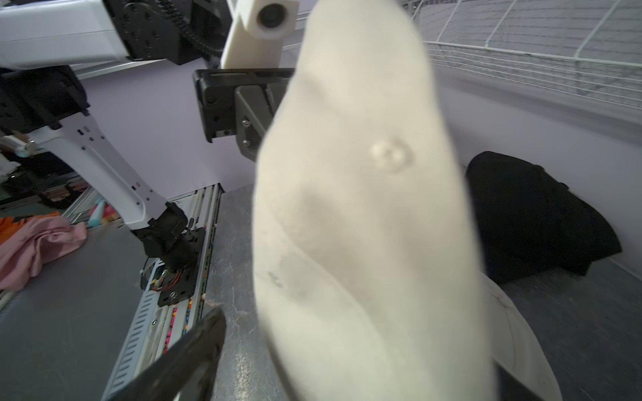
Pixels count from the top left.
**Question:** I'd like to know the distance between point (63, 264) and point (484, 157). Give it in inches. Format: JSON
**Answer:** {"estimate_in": 43}

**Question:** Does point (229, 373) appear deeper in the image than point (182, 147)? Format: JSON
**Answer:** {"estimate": false}

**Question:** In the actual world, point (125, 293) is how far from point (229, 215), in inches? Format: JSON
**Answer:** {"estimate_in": 11}

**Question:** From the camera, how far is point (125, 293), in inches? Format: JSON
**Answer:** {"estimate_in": 20}

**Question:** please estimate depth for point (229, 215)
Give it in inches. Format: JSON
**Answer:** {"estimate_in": 26}

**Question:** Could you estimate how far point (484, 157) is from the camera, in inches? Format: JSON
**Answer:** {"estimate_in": 17}

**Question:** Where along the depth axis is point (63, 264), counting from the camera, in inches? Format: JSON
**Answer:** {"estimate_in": 25}

